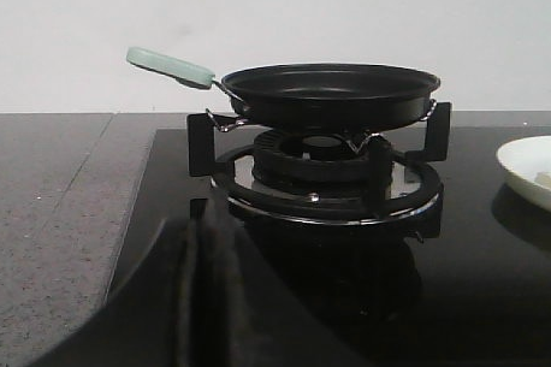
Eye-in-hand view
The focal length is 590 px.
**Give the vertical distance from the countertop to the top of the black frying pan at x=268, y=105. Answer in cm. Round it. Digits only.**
11

